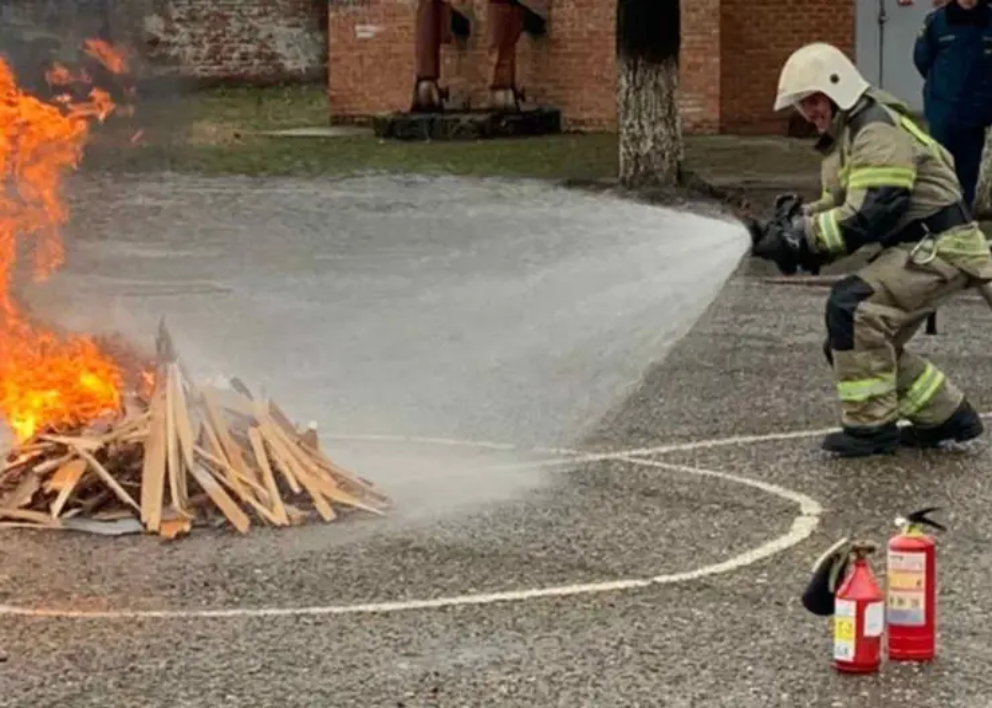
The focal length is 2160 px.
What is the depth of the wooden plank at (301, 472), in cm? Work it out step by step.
Edges: (262, 421), (330, 521)
Actual size ≈ 42.9 cm
Size in pixels = √((330 − 262)² + (521 − 421)²) = 121 px
Depth = focal length × actual size ÷ size in pixels = 2160 × 42.9 ÷ 121 = 765.8 cm
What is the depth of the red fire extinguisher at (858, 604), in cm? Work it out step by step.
Edges: (859, 549), (858, 673)
Actual size ≈ 32.0 cm
Size in pixels = √((859 − 858)² + (673 − 549)²) = 124 px
Depth = focal length × actual size ÷ size in pixels = 2160 × 32.0 ÷ 124 = 557.4 cm
